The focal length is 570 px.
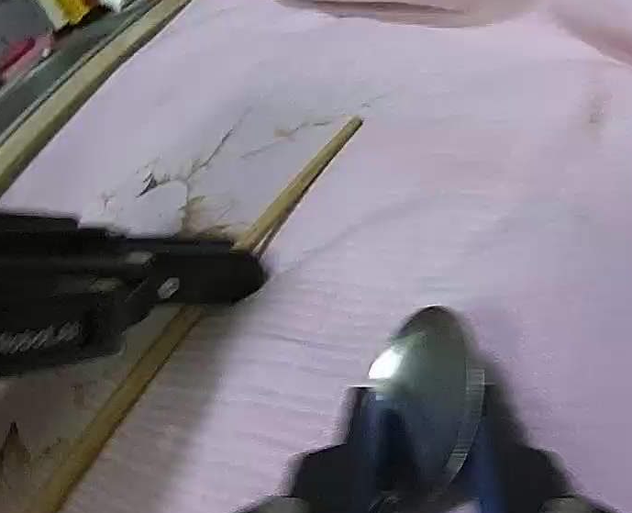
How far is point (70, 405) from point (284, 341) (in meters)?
0.097

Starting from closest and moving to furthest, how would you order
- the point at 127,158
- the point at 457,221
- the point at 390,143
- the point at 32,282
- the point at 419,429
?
the point at 419,429, the point at 32,282, the point at 457,221, the point at 390,143, the point at 127,158

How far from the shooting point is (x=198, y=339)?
183mm

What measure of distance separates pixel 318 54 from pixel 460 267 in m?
0.182

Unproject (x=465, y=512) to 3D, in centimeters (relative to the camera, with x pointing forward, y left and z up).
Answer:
(10.3, -2.9, -5.2)

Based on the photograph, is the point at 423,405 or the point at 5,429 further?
the point at 5,429

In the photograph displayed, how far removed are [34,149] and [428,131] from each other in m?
0.410

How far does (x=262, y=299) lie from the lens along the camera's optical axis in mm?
182

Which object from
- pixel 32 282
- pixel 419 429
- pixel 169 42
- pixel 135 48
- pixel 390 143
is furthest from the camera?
pixel 135 48

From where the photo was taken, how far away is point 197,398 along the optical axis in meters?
0.164

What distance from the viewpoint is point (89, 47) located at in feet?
2.464

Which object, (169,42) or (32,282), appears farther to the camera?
(169,42)

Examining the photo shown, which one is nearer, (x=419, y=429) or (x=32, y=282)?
(x=419, y=429)

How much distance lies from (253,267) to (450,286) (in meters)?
0.071

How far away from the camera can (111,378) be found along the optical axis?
0.193 m

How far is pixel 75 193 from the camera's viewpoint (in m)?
0.321

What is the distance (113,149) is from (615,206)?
0.296 metres

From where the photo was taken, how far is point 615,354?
0.356ft

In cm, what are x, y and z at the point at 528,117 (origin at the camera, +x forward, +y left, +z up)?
(18.2, -7.3, 4.9)

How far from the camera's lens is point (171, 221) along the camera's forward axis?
0.795 ft

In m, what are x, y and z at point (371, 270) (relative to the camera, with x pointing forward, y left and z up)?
(0.168, -0.017, -0.004)

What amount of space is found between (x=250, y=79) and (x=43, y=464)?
22.2 centimetres

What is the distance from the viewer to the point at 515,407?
0.113 meters
